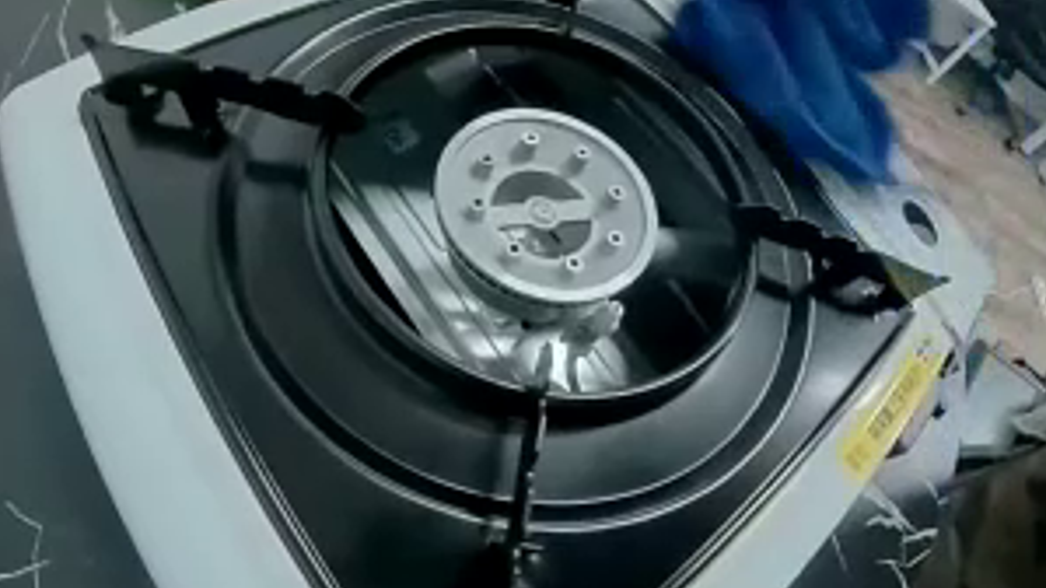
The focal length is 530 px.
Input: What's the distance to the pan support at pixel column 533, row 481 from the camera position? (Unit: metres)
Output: 0.131
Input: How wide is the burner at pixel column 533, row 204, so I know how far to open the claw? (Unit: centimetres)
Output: 6.7
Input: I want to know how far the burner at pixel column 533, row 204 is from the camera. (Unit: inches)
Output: 6.0
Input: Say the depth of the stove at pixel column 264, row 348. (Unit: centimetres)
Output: 12.0
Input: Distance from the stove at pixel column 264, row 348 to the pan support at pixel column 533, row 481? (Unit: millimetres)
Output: 74
